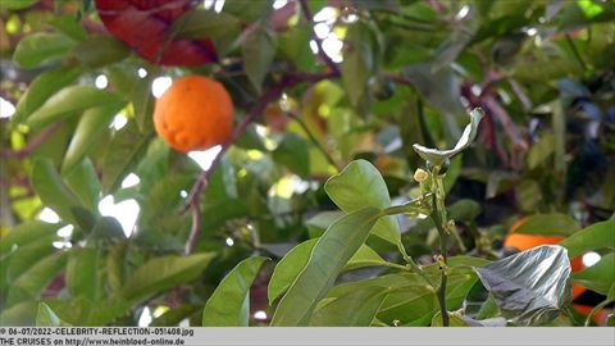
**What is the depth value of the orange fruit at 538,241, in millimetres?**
1449 millimetres

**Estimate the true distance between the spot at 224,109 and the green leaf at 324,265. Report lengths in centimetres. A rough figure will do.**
48 centimetres

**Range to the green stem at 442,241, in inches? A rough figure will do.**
42 inches

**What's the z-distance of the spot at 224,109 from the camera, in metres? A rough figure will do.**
1.52 metres

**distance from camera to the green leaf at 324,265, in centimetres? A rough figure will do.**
106 centimetres

